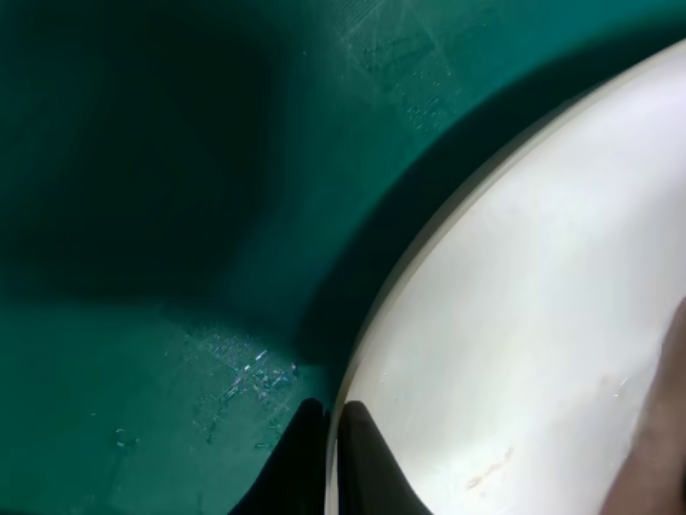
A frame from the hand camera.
Query: Depth comparison between the spot at pixel (589,36) and the spot at pixel (498,474): which is farther?
Result: the spot at pixel (498,474)
Query: What's the z-distance of the spot at pixel (200,216) from the camera in metres? Round it.
Result: ~0.09m
Query: Find the depth of the spot at pixel (66,468). Measure in metres. Round it.
Result: ~0.11m
Query: Estimate the distance between the camera and the spot at pixel (90,261). Measure in metres. Round it.
Result: ~0.09m
Query: Need depth of the spot at pixel (566,424) from the camera. Measure in metres. Round it.
Result: ~0.12m
Query: How far is the spot at pixel (319,299) from me, looking through this camera in metres? Round it.
Result: ~0.10m
